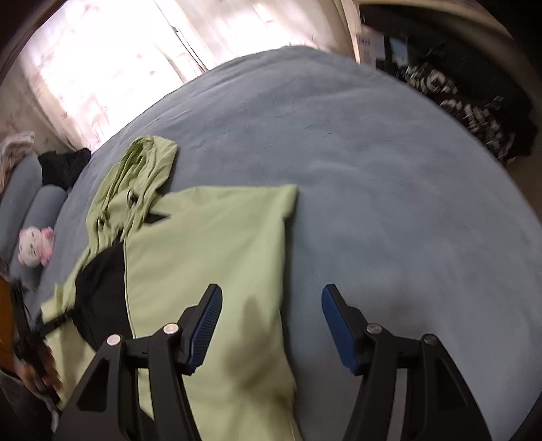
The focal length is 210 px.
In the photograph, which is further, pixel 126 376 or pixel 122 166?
pixel 122 166

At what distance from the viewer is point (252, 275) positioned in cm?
17.4

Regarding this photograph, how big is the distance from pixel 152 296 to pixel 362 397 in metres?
0.245

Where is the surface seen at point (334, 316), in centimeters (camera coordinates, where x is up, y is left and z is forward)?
(-4.1, -3.0, 9.1)

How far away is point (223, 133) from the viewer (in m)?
0.354

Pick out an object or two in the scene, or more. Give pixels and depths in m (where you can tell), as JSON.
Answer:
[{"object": "jacket", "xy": [210, 257], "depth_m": 0.210}, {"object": "blue-grey bedspread", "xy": [389, 190], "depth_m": 0.188}, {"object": "patterned black garment", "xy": [467, 101]}]

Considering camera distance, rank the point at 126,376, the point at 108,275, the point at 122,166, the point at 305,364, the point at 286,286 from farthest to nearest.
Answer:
1. the point at 122,166
2. the point at 108,275
3. the point at 286,286
4. the point at 305,364
5. the point at 126,376

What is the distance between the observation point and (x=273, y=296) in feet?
0.516

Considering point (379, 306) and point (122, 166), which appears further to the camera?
point (122, 166)

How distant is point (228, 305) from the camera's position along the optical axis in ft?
0.547

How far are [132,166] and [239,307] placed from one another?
460mm

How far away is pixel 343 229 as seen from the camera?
0.187 m

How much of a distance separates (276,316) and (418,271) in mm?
125

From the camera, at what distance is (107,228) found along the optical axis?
0.322m

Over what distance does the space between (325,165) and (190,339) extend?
0.751 ft

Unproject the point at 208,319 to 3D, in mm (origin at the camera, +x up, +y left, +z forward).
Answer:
(-42, 31, 90)

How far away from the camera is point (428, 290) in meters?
0.129

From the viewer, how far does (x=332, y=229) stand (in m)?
0.191
